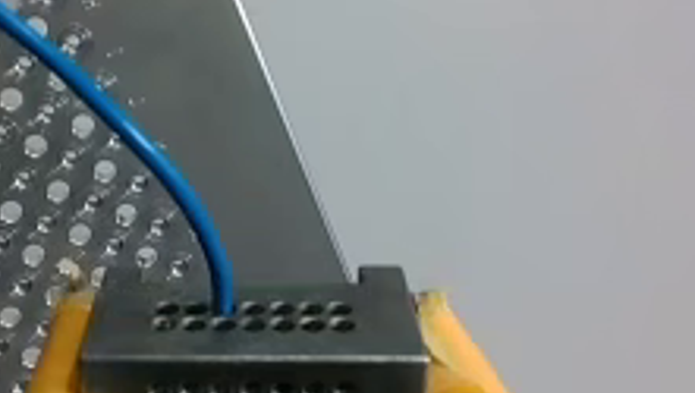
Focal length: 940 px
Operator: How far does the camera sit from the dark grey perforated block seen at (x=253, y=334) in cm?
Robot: approximately 11.4 centimetres
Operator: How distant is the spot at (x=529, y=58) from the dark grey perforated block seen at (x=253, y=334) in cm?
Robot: approximately 96.1 centimetres
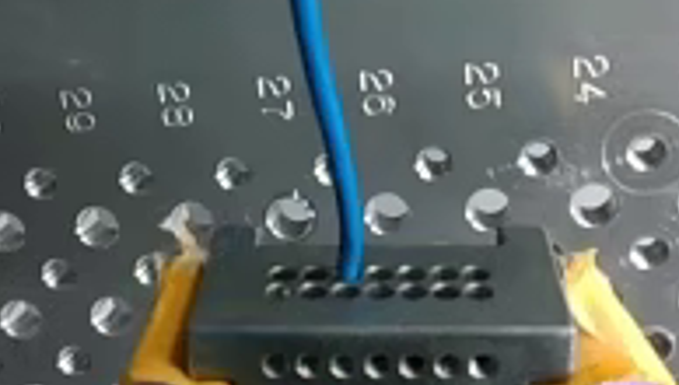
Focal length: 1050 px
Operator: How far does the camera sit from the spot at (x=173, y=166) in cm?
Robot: approximately 21.1 centimetres
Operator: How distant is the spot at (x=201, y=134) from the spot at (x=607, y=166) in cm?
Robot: approximately 7.9 centimetres
